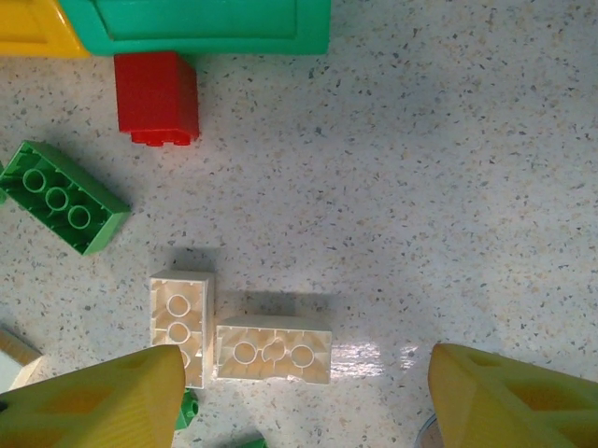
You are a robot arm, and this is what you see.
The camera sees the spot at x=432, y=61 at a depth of 0.201m.
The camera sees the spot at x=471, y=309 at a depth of 0.216m.
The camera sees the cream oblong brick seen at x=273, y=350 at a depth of 0.203m.
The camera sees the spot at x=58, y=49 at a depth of 0.181m.
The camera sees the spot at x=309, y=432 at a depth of 0.231m.
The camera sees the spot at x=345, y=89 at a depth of 0.206m.
